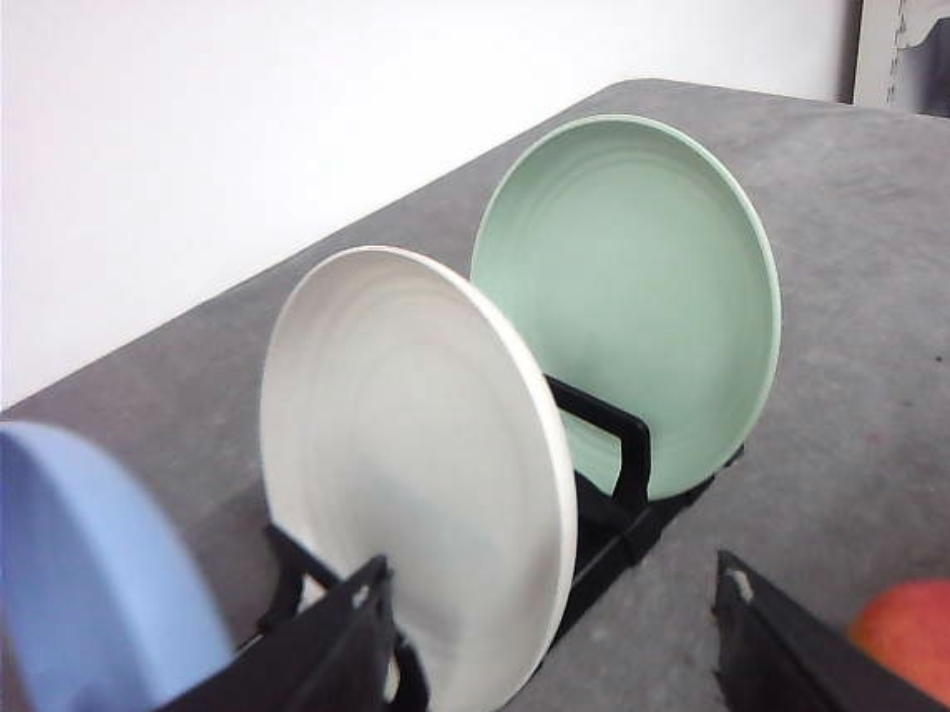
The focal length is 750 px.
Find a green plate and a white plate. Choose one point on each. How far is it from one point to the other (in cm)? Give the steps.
Green plate: at (621, 249), depth ≈ 41.5 cm
White plate: at (416, 448), depth ≈ 34.5 cm
Offset in the image plane ≈ 14.5 cm
Depth offset = 41.5 - 34.5 = 7.0 cm
Distance = √(offset in the image plane² + depth offset²) = √(14.5² + 7.0²) = 16.1 cm
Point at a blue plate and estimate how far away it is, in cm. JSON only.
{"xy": [120, 590], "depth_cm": 18.9}
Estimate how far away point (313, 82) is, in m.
0.688
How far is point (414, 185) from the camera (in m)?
0.811
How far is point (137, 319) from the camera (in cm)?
64.4
